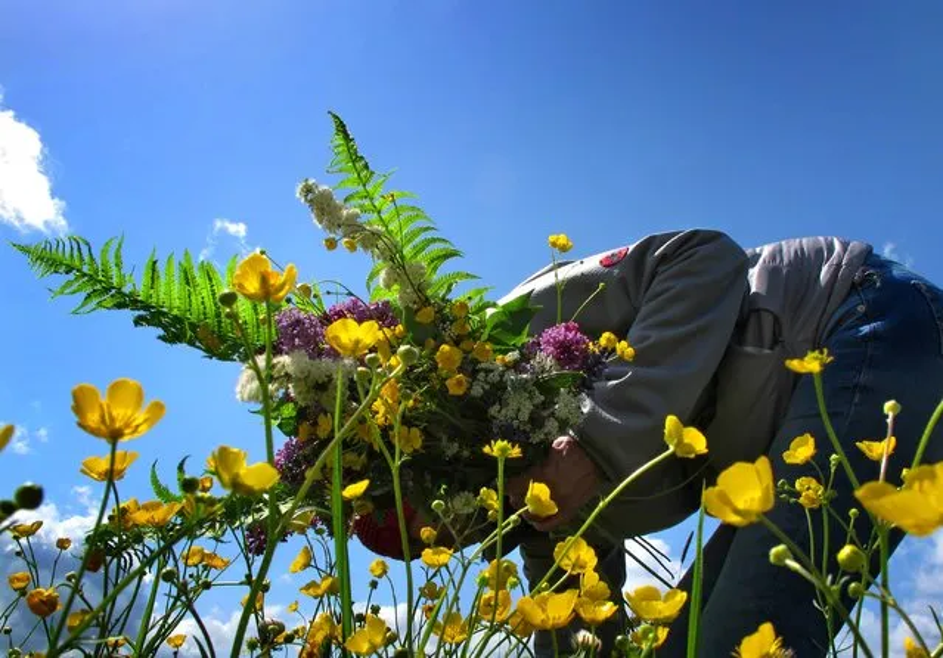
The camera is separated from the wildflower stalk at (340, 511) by 713mm.
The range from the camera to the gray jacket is 1207mm.
